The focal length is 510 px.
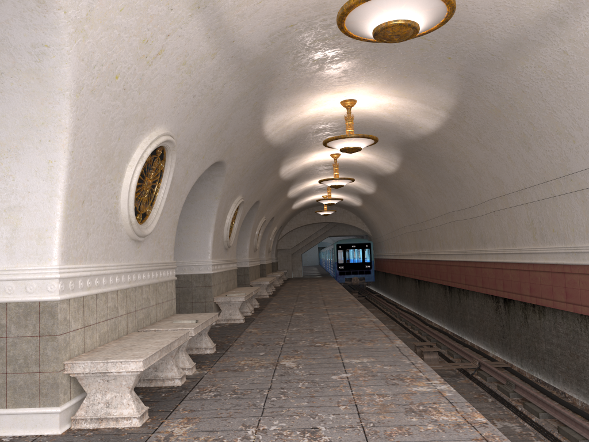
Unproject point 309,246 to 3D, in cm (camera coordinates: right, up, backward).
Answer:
(89, -151, -3078)

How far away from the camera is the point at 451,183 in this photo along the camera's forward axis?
11401 mm

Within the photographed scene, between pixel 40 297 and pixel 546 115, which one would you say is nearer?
pixel 40 297

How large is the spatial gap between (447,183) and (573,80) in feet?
20.0

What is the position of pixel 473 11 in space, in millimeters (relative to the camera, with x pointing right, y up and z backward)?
(1955, 2288, -5566)

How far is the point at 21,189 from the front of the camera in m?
3.85

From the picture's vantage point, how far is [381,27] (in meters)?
4.26

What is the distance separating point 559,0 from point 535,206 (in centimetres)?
399

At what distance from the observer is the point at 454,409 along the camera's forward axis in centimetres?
396

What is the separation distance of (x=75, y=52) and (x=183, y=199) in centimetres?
389

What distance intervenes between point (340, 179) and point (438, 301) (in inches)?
195

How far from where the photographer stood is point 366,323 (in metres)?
9.10

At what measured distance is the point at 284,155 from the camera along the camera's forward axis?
1206 centimetres

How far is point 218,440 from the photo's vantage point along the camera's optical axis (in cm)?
348

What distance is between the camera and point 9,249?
12.7ft

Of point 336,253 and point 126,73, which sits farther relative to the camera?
point 336,253

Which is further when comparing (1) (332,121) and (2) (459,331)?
(2) (459,331)

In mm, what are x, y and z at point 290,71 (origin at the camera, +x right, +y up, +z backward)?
(-60, 2079, -7104)

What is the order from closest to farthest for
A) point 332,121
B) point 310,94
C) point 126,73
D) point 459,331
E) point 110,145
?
point 126,73, point 110,145, point 310,94, point 332,121, point 459,331

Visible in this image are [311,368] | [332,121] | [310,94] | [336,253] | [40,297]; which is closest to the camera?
[40,297]

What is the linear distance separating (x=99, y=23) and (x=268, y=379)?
3.56 m

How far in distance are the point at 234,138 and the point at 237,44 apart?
2762mm

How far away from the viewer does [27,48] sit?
10.8 feet
